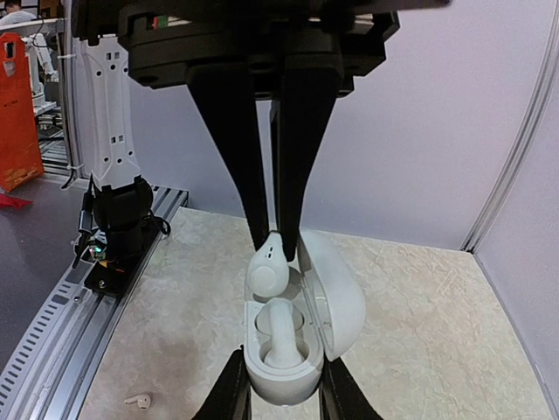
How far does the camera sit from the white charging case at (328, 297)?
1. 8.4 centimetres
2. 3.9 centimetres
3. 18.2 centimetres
1.
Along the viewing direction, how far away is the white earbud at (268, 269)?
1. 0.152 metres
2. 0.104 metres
2.
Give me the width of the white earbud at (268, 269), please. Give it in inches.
0.5 inches
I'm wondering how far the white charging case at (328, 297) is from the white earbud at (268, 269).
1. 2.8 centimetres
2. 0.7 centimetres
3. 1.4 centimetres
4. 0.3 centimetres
1.
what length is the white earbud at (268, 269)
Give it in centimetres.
2.2 centimetres
